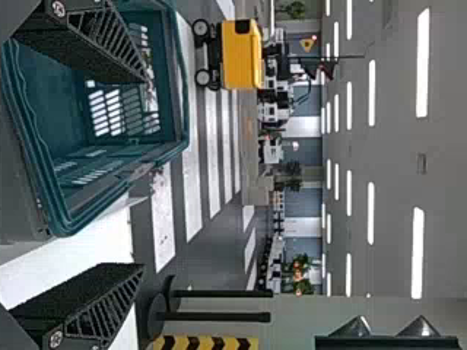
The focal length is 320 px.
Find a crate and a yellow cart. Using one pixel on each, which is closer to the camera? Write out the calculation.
Crate: at (101, 131), depth: about 46.7 cm
Yellow cart: at (231, 38), depth: about 340.1 cm
Depths: 46.7 < 340.1
Closer: crate
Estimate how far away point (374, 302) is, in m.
2.865
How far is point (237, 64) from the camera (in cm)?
350.3
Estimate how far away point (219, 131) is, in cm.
461.8
